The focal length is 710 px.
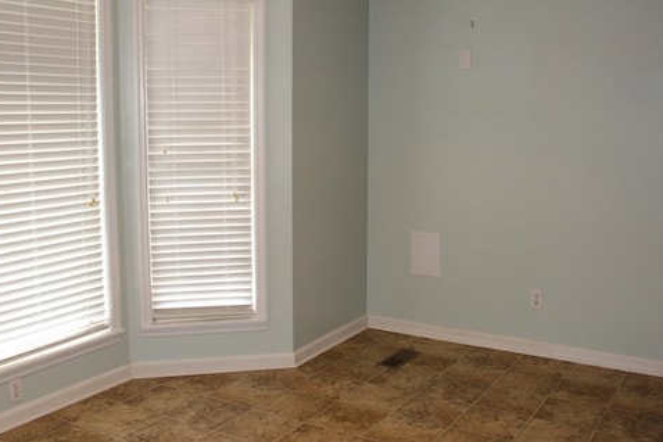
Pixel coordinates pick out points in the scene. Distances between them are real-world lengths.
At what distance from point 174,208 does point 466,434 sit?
2.01 m

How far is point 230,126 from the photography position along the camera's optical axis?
13.4ft

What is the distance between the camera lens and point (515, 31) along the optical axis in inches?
172

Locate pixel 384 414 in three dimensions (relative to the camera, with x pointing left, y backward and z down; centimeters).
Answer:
(-28, -373, 101)

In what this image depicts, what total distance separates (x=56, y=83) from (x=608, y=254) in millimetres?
3253

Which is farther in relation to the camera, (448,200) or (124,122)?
(448,200)

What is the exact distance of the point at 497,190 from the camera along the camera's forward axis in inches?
180

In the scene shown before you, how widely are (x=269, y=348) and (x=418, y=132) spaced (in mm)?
1733

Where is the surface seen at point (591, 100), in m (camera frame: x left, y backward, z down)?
(-1.55, -4.20, -0.72)

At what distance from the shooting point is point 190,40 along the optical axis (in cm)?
397

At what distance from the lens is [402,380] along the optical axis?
13.7 feet

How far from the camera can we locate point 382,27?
480cm

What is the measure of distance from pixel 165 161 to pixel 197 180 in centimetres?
21

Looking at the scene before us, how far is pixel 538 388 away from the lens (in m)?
4.05

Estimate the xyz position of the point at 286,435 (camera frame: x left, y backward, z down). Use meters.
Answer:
(0.22, -3.48, 1.04)

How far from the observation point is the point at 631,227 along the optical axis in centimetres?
418

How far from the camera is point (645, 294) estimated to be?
4195 mm

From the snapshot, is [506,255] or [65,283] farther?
[506,255]

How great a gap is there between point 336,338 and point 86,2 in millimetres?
2576

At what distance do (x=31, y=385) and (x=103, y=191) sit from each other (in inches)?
41.7
